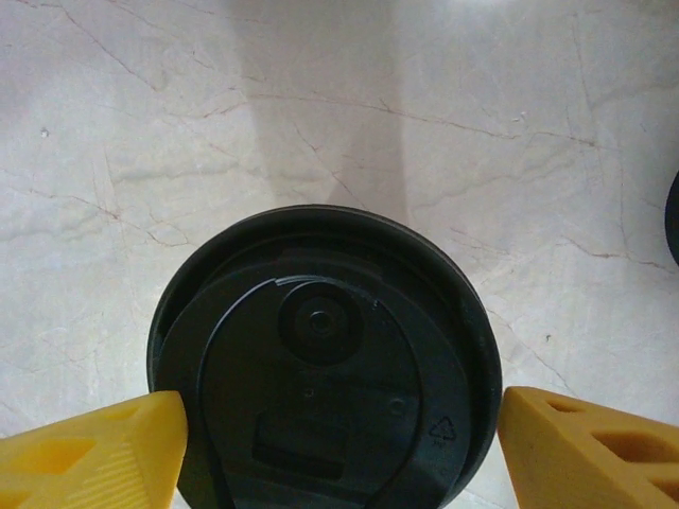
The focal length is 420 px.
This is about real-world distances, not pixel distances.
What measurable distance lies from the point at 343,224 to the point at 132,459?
0.200ft

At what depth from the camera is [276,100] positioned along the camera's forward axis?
200 mm

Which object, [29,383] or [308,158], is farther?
[29,383]

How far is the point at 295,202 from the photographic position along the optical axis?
0.207 m

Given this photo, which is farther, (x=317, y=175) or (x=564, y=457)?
(x=317, y=175)

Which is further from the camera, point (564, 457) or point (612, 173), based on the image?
point (612, 173)

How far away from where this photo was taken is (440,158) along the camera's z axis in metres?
0.200

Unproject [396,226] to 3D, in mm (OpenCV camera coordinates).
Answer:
(14, -7, 96)

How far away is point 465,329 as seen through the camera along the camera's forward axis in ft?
0.308

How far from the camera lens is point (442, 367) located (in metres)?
0.087

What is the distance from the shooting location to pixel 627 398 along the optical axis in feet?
0.693

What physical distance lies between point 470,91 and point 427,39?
3.1 cm

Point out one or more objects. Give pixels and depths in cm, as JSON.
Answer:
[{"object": "round black plastic lid", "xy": [324, 361], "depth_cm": 8.9}]

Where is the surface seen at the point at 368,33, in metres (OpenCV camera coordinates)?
(0.016, -0.104, 0.193)

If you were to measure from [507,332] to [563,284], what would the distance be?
3.6 cm

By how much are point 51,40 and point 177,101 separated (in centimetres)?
6.9

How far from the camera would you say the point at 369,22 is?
192mm

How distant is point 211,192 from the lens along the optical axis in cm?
20.9
